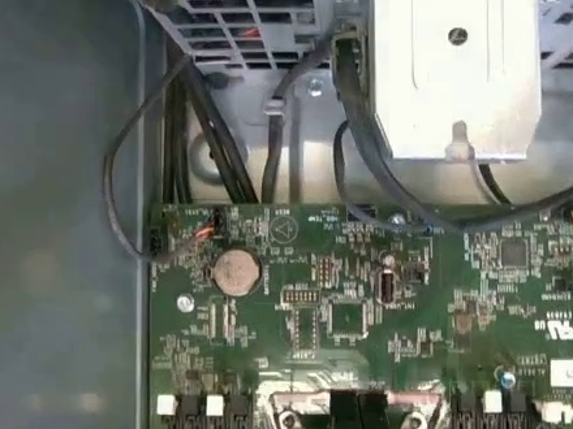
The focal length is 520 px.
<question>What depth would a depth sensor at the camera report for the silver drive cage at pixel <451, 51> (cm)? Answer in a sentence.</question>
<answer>That's 14.7 cm.</answer>
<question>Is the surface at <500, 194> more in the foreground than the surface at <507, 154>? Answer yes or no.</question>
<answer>No.</answer>
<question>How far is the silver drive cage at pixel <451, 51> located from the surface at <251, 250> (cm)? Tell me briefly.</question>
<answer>Estimated: 12.3 cm.</answer>
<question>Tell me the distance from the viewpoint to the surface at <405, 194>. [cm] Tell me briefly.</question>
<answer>About 17.5 cm from the camera.</answer>
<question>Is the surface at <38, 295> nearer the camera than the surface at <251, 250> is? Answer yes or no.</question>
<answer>Yes.</answer>
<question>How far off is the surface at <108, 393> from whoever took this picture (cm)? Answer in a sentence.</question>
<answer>I'd estimate 20.2 cm.</answer>
